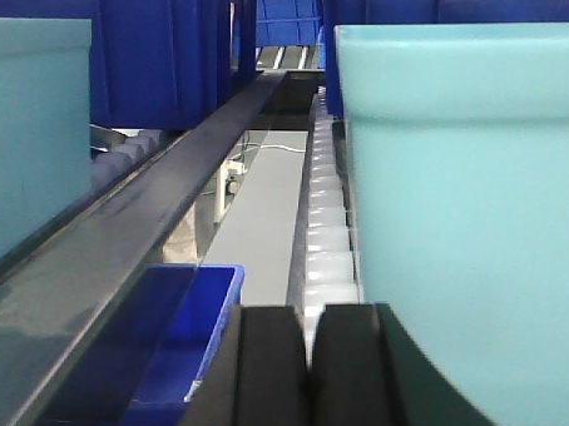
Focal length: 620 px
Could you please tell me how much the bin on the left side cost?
I'm afraid I can't tell what it cost from a photo.

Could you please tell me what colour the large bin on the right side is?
Light teal

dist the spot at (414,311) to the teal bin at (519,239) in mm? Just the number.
44

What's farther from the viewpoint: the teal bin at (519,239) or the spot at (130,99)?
spot at (130,99)

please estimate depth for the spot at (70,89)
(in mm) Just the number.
366

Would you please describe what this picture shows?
The picture shows plastic bins beside a row of rollers and long rails, with more bins in the background and the dark tips of a gripper at the bottom edge.

